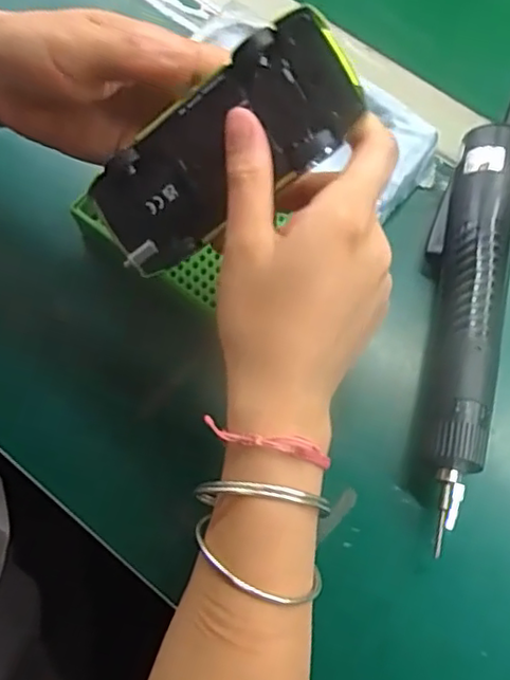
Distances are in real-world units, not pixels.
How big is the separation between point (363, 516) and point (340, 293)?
12.9 cm

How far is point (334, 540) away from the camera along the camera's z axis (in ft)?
1.065

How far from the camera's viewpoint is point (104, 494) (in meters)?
0.353

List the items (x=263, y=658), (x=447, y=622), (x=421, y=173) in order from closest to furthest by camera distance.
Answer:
(x=263, y=658) < (x=447, y=622) < (x=421, y=173)

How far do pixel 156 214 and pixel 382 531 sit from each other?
0.622ft

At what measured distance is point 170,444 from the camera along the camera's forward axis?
359 mm

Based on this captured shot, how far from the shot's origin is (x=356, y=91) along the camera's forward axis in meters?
0.267

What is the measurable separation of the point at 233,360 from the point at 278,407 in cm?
2.7

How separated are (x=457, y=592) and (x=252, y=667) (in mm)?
119

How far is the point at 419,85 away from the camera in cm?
43.3

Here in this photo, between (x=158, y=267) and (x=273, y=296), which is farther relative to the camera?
(x=158, y=267)

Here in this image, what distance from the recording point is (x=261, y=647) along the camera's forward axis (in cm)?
25.3

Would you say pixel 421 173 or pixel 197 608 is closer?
pixel 197 608

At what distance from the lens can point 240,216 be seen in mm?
269

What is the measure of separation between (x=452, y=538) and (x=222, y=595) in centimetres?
13.1

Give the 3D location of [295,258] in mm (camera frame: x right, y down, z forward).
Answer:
(16, -31, 258)

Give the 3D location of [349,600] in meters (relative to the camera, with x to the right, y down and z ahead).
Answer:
(0.047, 0.130, 0.313)

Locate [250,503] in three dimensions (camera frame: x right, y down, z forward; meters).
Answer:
(-0.002, 0.066, 0.258)

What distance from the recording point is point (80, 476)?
354 millimetres

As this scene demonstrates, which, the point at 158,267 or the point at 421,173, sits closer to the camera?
the point at 158,267

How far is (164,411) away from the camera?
36.2 centimetres

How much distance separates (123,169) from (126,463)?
0.152m

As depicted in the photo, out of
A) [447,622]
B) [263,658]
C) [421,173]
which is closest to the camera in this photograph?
[263,658]
